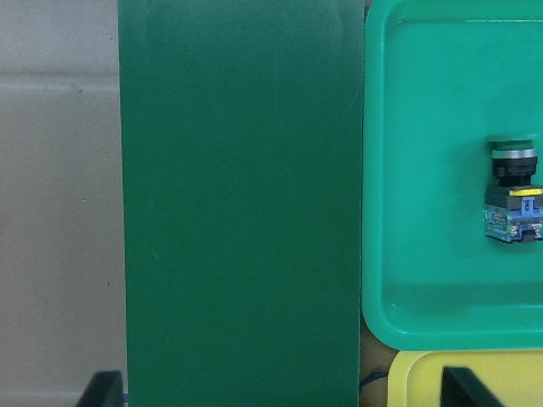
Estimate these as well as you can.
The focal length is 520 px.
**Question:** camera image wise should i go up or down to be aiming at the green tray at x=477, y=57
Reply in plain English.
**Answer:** In this camera frame, the fingers aim at the green tray at x=477, y=57 once they move up.

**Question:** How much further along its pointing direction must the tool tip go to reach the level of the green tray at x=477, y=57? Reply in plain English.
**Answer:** Along the gripper's pointing direction, the green tray at x=477, y=57 lies ahead of the fingertips by 24.1 cm.

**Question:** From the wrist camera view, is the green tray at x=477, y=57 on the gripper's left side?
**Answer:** nope

